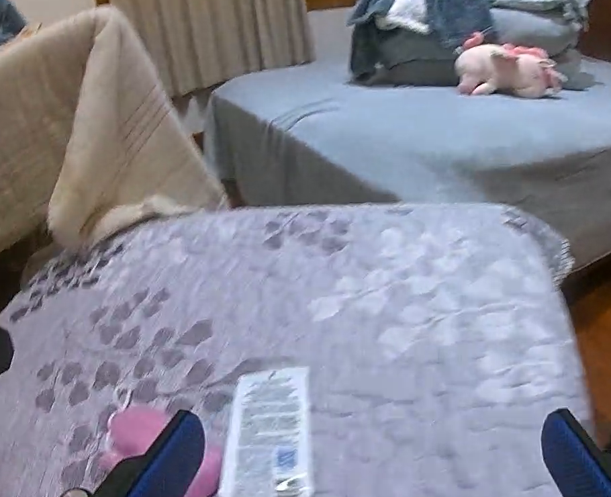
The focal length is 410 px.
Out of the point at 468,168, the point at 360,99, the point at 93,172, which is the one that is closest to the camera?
the point at 93,172

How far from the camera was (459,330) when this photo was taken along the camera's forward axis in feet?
0.805

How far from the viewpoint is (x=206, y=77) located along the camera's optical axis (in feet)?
7.515

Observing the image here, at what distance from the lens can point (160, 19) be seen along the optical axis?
200.8cm

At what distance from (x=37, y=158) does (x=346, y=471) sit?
0.555 m

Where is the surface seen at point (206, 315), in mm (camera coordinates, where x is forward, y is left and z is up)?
(316, 79, -51)

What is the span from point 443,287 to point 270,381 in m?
0.140

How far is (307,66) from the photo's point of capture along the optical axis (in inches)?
75.55

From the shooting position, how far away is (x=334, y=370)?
243mm

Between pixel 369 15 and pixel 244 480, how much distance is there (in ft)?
4.525

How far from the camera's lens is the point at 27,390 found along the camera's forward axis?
277 millimetres

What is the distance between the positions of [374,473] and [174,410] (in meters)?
0.134

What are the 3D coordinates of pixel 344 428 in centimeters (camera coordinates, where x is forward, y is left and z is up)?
(20.6, -1.9, -9.6)

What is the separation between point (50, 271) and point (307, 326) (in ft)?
1.207

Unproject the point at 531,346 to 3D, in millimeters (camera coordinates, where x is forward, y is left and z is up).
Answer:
(217, -136, -57)

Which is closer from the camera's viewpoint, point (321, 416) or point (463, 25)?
point (321, 416)

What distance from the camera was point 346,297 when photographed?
0.300m

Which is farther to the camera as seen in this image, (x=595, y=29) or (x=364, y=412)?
(x=595, y=29)

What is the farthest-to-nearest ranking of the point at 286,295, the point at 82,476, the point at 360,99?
the point at 360,99 > the point at 286,295 > the point at 82,476

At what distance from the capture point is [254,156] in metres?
1.403

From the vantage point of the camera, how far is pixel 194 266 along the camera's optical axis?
1.249ft

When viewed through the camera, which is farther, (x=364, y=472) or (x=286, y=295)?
(x=286, y=295)

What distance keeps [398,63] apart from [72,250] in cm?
123.9
